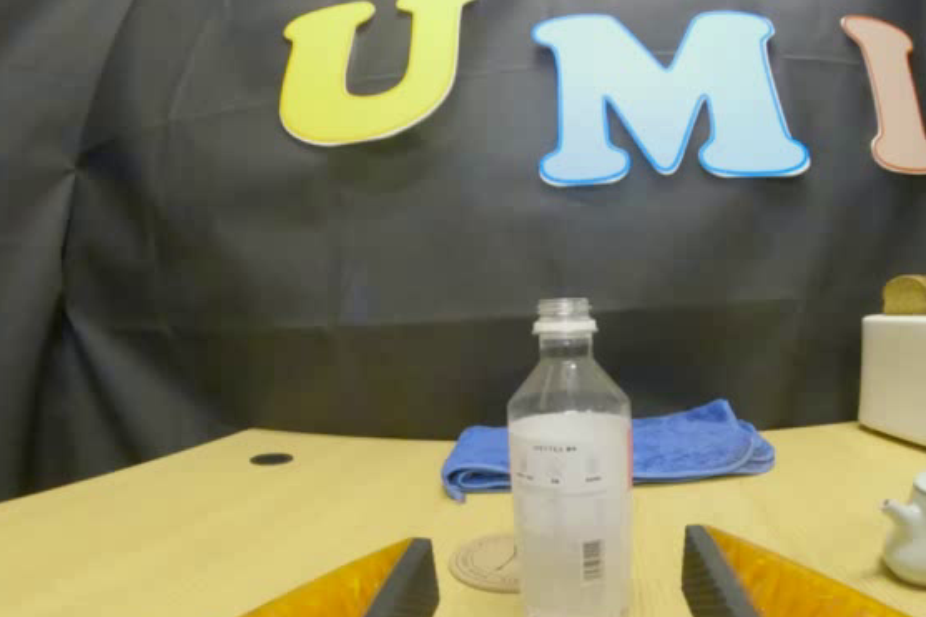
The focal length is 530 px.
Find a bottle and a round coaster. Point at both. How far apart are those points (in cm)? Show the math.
Bottle: pixel (566, 404), depth ≈ 24.4 cm
Round coaster: pixel (484, 562), depth ≈ 34.9 cm
Offset in the image plane ≈ 17.1 cm
Depth offset = 34.9 − 24.4 = 10.5 cm
Distance = √(offset in the image plane² + depth offset²) = √(17.1² + 10.5²) = 20.1 cm
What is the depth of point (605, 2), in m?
0.699
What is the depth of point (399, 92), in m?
0.714
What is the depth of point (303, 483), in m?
0.534
